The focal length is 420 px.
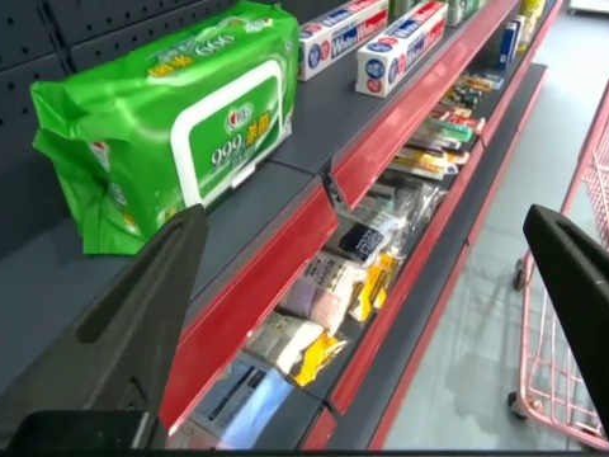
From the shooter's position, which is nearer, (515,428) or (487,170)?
(515,428)

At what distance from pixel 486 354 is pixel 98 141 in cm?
123.3

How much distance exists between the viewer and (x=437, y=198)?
0.92 meters

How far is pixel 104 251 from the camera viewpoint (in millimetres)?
293

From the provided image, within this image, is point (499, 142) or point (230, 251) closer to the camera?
point (230, 251)

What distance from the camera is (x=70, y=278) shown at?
283mm

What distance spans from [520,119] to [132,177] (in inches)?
72.87

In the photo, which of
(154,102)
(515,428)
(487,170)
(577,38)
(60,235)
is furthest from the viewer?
(577,38)

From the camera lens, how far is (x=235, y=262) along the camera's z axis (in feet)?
0.90

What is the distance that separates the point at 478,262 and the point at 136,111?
140.1 centimetres

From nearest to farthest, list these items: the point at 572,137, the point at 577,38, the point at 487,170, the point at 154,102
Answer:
the point at 154,102 → the point at 487,170 → the point at 572,137 → the point at 577,38

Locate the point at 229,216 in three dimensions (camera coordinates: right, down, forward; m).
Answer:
(-0.055, -0.008, 0.313)

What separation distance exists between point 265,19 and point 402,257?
569 mm

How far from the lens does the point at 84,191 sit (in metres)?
0.27

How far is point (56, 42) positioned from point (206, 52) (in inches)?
11.05

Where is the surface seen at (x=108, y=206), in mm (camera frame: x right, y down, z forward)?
(-124, -14, 277)

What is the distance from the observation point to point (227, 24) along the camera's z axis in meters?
0.32

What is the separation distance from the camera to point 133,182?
9.90 inches

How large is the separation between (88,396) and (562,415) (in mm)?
1292

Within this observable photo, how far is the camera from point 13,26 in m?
0.43

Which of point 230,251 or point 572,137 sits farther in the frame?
point 572,137

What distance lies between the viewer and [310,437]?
0.60m

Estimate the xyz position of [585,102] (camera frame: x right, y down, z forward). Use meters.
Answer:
(1.570, -0.706, 2.211)
